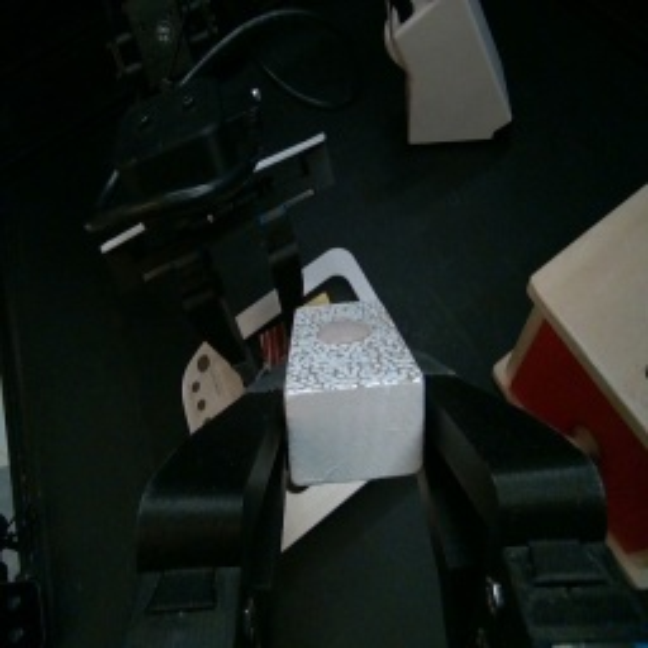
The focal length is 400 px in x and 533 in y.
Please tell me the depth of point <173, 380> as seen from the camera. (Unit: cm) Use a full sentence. The estimated depth of point <173, 380> from the camera is 40.4 cm.
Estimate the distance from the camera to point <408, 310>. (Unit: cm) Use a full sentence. The z-distance from the camera to point <408, 310> is 38.6 cm.
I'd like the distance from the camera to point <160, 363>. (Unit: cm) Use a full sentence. Point <160, 363> appears at a camera distance of 41.5 cm.
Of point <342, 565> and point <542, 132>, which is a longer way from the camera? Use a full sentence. For point <342, 565> versus point <542, 132>, the deeper object is point <542, 132>.
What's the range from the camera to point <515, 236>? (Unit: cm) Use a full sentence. The distance between the lens and point <515, 236> is 40.3 cm.
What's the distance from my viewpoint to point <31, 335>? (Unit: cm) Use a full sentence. The depth of point <31, 335> is 45.9 cm.
